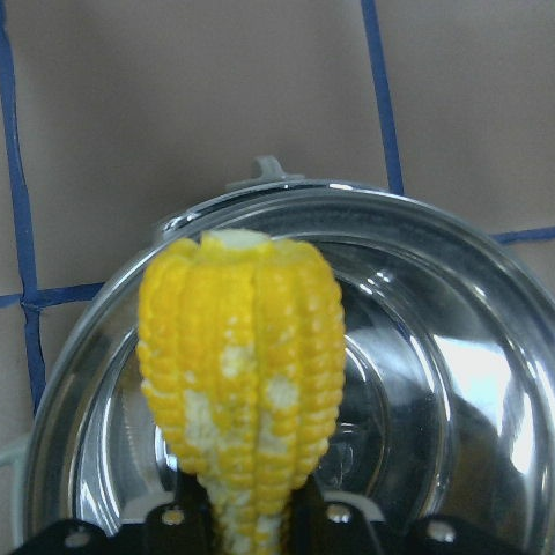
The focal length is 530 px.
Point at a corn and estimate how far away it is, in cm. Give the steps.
Position in the image: (242, 346)
Opposite edges: (143, 392), (341, 392)
Span in pixels = 341 - 143 = 198 px
True span ≈ 4.6 cm
Distance from the camera = focal length · true span / span in pixels = 530 · 4.6 / 198 = 12.3 cm
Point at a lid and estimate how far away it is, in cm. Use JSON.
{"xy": [450, 421], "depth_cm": 27.2}
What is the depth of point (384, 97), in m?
0.330
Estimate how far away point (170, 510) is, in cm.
11.5
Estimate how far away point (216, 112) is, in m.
0.317
